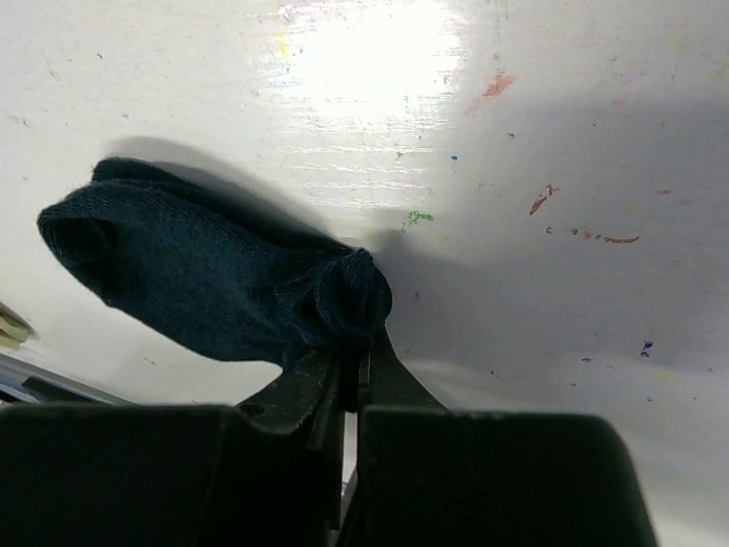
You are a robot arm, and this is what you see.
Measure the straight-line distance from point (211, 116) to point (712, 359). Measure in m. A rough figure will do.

~0.14 m

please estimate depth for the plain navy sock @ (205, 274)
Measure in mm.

156 mm, roughly.

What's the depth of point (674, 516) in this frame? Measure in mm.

Around 165 mm.

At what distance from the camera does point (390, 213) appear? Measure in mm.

119 mm or so.

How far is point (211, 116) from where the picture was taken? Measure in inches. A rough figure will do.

Point (211, 116) sits about 5 in away.

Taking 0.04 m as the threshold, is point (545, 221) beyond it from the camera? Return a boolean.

True

